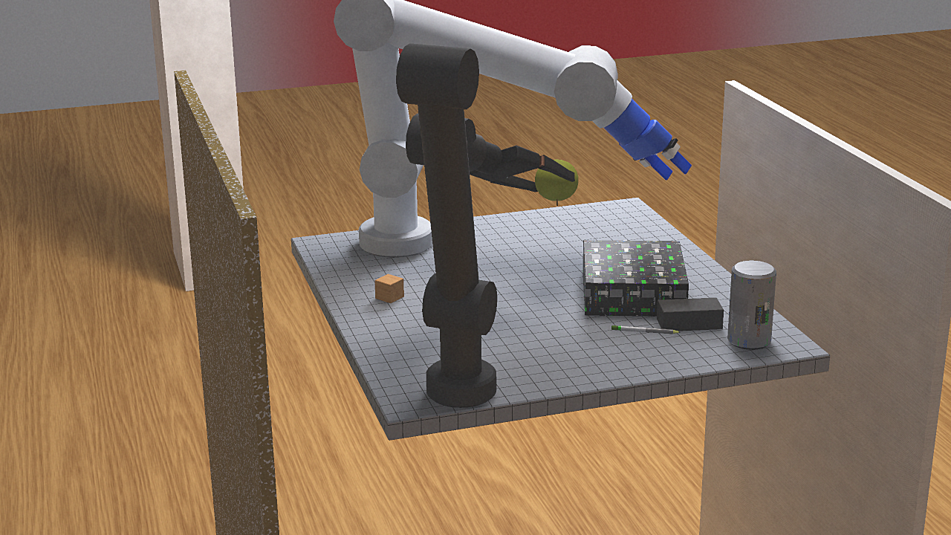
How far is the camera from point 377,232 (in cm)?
258.2

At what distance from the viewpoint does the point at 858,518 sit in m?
2.526

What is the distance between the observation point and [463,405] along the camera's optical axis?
2.041 m

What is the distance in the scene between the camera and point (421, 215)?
5.122 m

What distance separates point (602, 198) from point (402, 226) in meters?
2.763

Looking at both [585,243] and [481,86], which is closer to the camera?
[585,243]

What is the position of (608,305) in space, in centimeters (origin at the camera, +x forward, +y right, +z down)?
(232.1, 21.1, 6.1)

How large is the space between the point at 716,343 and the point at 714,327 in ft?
0.166

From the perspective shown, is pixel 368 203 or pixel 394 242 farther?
pixel 368 203

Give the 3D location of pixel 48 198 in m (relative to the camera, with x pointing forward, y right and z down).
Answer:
(5.324, -1.555, -0.253)

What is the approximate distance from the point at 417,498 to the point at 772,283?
4.714 feet

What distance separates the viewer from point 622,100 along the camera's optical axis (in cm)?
243.0

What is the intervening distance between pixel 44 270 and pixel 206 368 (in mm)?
2298

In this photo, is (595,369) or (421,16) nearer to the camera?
(595,369)

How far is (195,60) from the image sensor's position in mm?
4260

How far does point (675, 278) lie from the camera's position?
2.321 m

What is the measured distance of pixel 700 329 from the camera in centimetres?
227.4

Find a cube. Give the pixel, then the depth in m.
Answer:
(389, 288), 2.371 m
